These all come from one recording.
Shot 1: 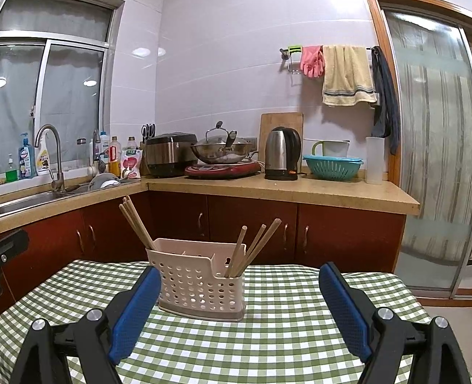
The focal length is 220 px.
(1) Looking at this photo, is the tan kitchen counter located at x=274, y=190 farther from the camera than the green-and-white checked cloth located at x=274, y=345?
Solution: yes
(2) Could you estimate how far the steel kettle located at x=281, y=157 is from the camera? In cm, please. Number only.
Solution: 93.3
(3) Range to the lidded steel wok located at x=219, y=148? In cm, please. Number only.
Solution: 103.3
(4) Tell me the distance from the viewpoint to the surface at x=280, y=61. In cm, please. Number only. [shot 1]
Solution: 118.6
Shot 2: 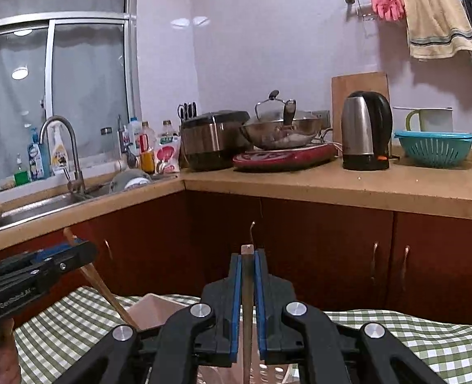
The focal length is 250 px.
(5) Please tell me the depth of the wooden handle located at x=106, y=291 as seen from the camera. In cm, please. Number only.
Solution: 22.7
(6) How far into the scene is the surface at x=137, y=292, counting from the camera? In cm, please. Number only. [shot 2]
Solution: 80.1
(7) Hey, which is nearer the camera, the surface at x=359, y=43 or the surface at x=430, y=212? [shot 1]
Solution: surface at x=359, y=43
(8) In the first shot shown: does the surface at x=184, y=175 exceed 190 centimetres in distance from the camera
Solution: no
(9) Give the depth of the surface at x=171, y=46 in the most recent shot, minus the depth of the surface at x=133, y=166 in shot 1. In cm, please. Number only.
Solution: 19.7
